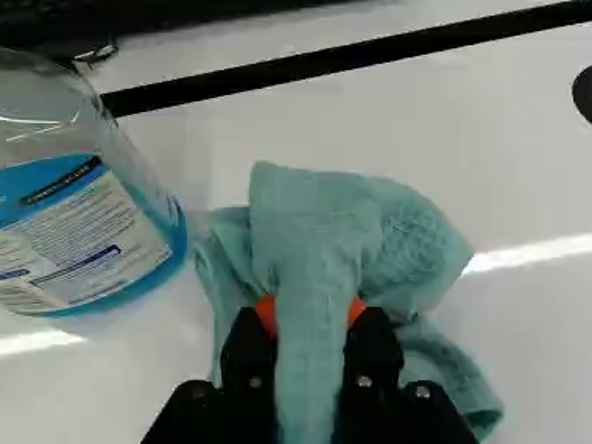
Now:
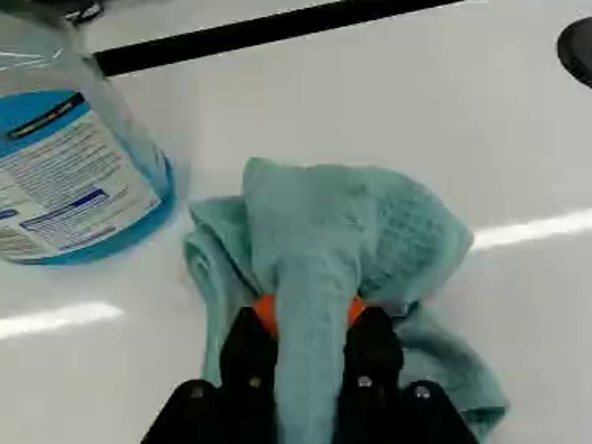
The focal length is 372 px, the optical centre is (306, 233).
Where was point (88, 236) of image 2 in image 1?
[98, 289]
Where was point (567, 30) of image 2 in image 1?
[583, 74]
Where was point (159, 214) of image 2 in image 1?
[171, 264]
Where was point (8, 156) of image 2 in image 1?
[22, 220]
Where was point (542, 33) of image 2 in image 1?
[559, 77]
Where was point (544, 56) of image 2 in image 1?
[559, 100]
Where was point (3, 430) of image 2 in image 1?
out of view
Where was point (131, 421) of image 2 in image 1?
out of view
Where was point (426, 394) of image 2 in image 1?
on the gripper
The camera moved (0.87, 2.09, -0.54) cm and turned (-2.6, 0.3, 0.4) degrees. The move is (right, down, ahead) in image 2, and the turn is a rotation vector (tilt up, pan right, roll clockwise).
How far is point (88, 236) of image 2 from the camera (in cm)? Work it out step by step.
In image 1: (98, 289)
Lens distortion: small
Corrected for the turn = (98, 289) rotated by (2.6, -0.3, -0.4) degrees = (97, 273)
Shift in y = 273 - 236 = 37 px
Pixels from centre = 273 - 233 = 40 px
Depth = (focal length * move down - pixels from centre * move ahead) / shift = (372 * 2.09 - 40 * (-0.54)) / 37 = (777.48 - (-21.6)) / 37 = 799.08 / 37 = 21.6 cm
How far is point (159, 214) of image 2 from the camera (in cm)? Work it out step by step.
In image 1: (171, 264)
Lens distortion: small
Corrected for the turn = (171, 264) rotated by (2.6, -0.3, -0.4) degrees = (169, 248)
Shift in y = 248 - 214 = 34 px
Pixels from centre = 248 - 233 = 15 px
Depth = (focal length * move down - pixels from centre * move ahead) / shift = (372 * 2.09 - 15 * (-0.54)) / 34 = (777.48 - (-8.1)) / 34 = 785.58 / 34 = 23.1 cm
